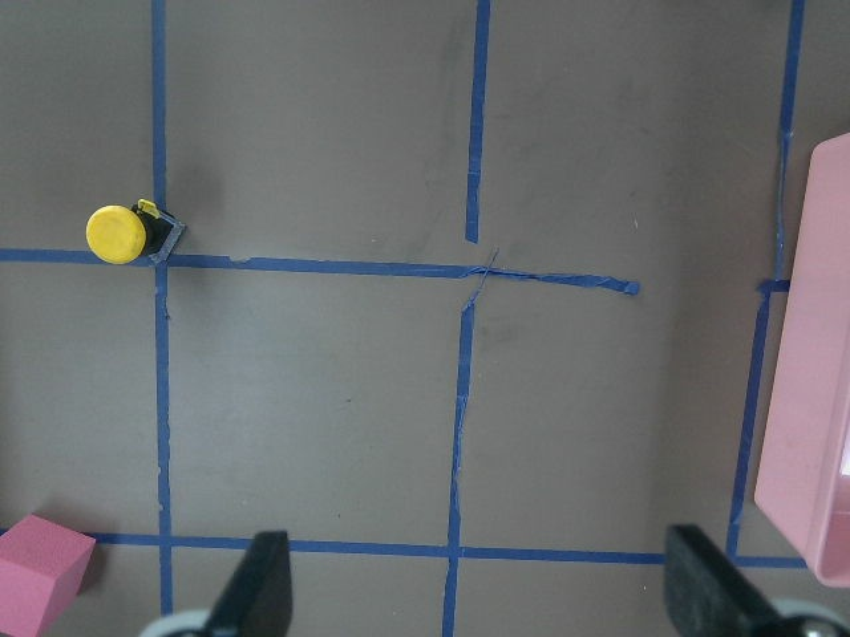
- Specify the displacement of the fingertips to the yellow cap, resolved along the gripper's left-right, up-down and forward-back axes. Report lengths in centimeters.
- left 21.7 centimeters / up 8.8 centimeters / forward 25.0 centimeters
